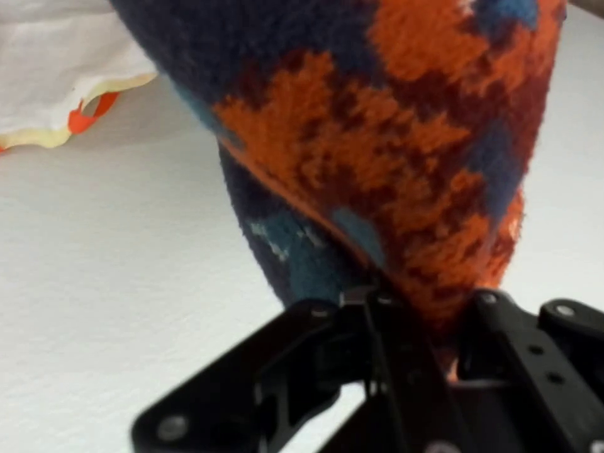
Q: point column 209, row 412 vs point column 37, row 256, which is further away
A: point column 37, row 256
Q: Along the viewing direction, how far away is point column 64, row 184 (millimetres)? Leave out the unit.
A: 536
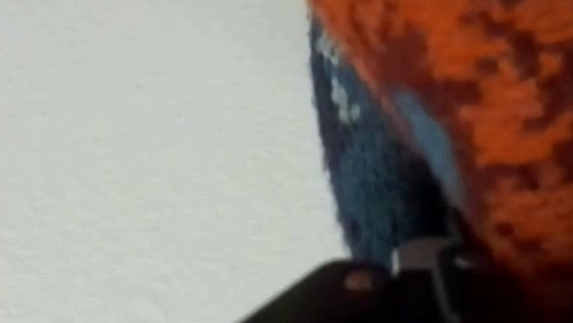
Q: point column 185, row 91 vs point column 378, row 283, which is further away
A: point column 185, row 91
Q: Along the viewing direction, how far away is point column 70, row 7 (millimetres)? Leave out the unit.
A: 587
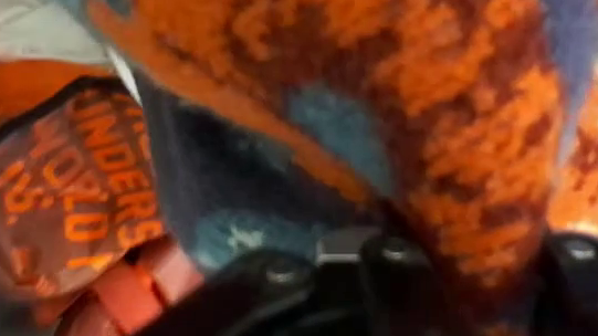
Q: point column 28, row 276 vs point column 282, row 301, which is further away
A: point column 28, row 276
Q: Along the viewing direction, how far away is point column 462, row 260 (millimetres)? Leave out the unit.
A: 125
